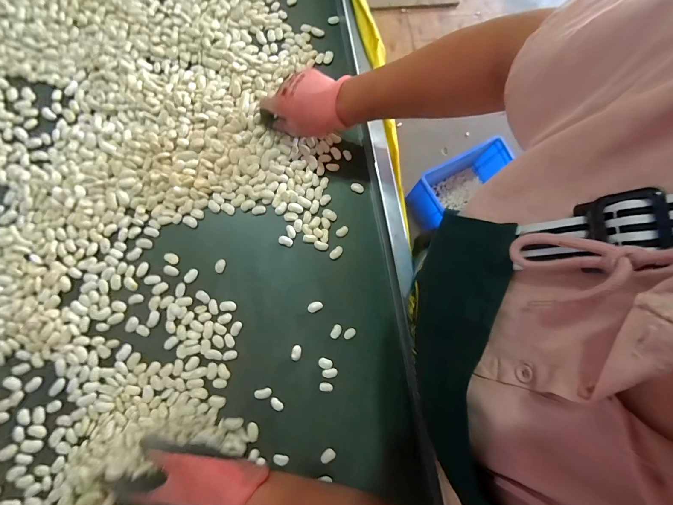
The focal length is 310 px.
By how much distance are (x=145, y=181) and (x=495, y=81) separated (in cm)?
48.1

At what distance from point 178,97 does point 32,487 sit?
557 millimetres

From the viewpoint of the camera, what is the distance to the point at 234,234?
47.7 centimetres

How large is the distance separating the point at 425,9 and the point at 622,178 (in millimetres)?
1804

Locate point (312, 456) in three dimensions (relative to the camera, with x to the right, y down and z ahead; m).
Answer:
(-0.033, 0.278, 0.427)

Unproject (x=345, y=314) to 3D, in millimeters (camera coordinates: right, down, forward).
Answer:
(12, 93, 467)

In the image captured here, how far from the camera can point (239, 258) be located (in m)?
0.472

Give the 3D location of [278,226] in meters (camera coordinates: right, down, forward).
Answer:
(-0.090, -0.040, 0.482)

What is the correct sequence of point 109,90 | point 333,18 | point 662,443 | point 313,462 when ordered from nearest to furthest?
point 662,443, point 313,462, point 109,90, point 333,18

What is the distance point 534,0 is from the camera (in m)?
1.640

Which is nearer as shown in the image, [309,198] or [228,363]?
[228,363]

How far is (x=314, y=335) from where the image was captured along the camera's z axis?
46.0cm

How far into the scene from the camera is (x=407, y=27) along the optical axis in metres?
1.512

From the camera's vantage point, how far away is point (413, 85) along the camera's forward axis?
375 millimetres

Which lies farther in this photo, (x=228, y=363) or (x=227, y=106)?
(x=227, y=106)

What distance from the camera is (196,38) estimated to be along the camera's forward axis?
505mm

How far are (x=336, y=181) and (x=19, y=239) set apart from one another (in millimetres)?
457

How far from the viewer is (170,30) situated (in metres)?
0.504

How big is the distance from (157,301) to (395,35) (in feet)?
5.307

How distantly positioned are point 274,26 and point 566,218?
555mm

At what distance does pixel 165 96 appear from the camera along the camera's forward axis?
18.94 inches

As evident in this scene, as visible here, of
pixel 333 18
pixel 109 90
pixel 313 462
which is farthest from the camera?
pixel 333 18

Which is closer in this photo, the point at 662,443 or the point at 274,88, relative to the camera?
the point at 662,443
